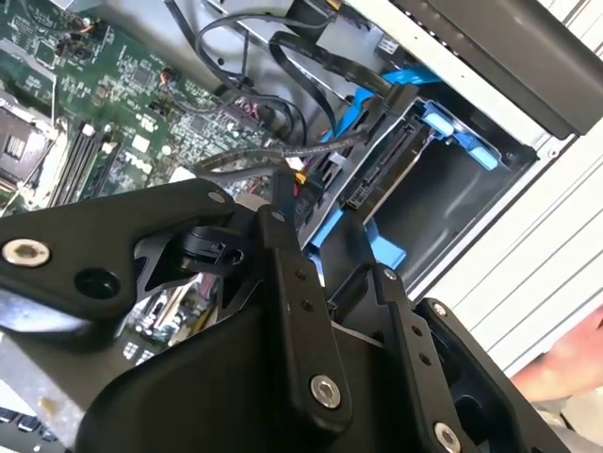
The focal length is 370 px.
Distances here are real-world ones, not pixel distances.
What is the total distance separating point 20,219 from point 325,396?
0.066 metres

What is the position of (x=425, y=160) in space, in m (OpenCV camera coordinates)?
(0.102, -0.052, 0.303)

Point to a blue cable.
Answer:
[404, 76]

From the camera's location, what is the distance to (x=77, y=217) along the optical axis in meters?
0.078

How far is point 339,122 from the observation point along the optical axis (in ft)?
0.840

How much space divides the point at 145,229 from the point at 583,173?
0.408 metres

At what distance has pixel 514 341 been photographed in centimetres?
43.9

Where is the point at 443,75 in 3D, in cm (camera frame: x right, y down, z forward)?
(6.6, -6.9, 17.0)

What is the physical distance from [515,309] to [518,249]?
7.8 cm

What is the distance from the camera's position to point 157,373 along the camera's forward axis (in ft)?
0.206

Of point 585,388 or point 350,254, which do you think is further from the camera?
point 585,388

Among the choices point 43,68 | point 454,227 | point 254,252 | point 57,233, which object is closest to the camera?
point 57,233

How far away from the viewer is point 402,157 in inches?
8.12

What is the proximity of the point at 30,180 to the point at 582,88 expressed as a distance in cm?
43.3

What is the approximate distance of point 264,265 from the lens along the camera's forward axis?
9.6cm

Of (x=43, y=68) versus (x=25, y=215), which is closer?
(x=25, y=215)

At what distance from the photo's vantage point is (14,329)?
63 mm

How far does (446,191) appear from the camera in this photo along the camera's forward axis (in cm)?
25.6
